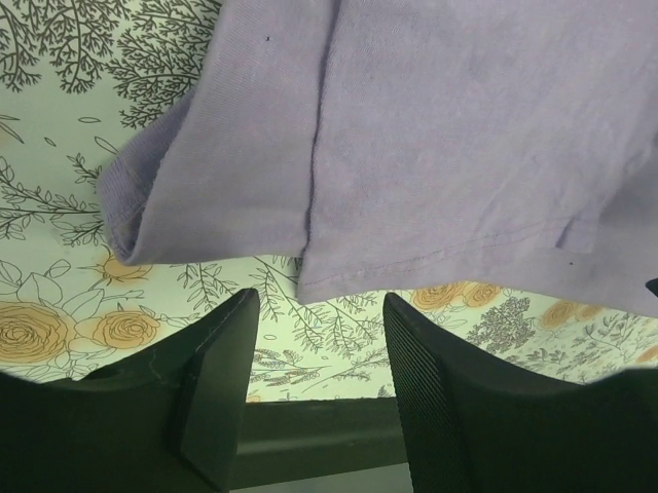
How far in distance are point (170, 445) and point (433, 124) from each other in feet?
0.466

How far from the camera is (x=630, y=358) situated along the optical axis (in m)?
0.464

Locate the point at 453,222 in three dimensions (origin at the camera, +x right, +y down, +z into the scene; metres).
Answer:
(0.068, -0.014, 0.205)

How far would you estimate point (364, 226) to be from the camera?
0.182m

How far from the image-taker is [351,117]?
0.475ft

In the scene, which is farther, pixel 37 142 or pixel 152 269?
pixel 152 269

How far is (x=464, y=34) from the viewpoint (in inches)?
5.42

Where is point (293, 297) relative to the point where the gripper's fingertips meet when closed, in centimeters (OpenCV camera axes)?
(-1.3, 0.6, 6.0)

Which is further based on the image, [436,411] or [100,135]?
[100,135]

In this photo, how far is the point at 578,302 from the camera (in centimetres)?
31.9

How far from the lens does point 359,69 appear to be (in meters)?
0.133

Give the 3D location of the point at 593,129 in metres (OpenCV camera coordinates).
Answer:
(0.134, -0.059, 0.196)

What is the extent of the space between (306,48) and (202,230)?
7.1 centimetres

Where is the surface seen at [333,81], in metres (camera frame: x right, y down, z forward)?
(0.004, -0.056, 0.133)

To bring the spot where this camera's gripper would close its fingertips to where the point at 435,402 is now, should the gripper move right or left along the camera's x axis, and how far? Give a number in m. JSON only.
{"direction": "right", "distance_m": 0.024}

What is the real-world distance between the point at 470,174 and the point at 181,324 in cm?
15.4

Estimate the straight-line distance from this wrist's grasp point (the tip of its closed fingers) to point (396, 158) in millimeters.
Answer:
65

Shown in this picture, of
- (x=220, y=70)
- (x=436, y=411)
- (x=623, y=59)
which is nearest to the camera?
(x=436, y=411)

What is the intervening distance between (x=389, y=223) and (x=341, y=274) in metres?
0.035

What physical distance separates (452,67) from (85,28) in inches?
4.68

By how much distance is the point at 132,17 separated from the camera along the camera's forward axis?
114 mm

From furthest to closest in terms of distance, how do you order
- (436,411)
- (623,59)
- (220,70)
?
(623,59) > (220,70) > (436,411)

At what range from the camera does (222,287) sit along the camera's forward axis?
7.45 inches

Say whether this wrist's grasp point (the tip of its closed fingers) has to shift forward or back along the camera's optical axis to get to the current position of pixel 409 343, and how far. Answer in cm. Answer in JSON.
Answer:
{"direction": "back", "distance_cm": 4.8}

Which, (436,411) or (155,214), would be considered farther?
(155,214)

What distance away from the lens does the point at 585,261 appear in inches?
10.80

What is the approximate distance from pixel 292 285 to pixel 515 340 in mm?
222
